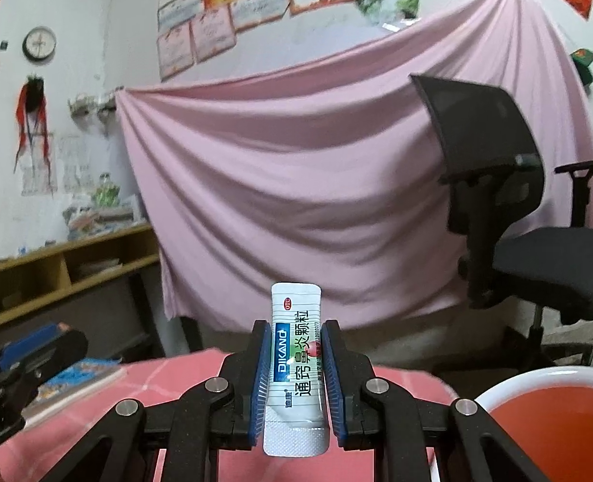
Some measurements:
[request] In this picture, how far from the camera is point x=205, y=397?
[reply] ~0.070 m
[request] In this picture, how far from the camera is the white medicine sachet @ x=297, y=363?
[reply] ~0.110 m
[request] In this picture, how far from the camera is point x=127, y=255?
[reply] ~1.066 m
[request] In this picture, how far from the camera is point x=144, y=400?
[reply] ~0.276 m
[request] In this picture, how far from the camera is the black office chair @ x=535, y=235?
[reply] ~0.618 m
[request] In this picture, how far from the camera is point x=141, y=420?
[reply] ~0.059 m
